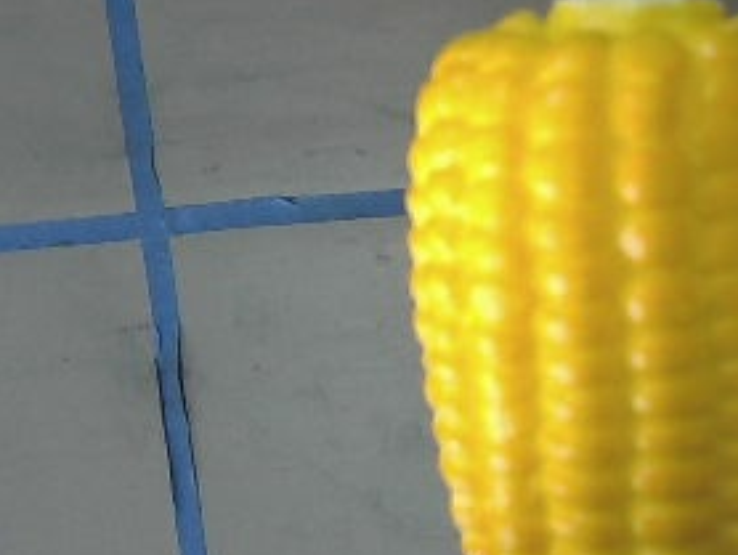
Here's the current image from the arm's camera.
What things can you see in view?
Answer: I can see a yellow ear of corn and strips of blue tape on a grey surface.
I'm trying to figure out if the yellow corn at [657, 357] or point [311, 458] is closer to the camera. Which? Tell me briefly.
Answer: The yellow corn at [657, 357].
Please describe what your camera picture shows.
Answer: A shiny yellow ear of corn fills the right side, in front of a grey surface where blue strips cross on the left.
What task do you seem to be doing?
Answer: Possibly handling an ear of corn
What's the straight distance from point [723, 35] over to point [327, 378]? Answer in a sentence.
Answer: I'd say 36.1 centimeters.
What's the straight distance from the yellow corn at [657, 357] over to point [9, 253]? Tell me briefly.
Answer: Estimated: 39.1 centimeters.
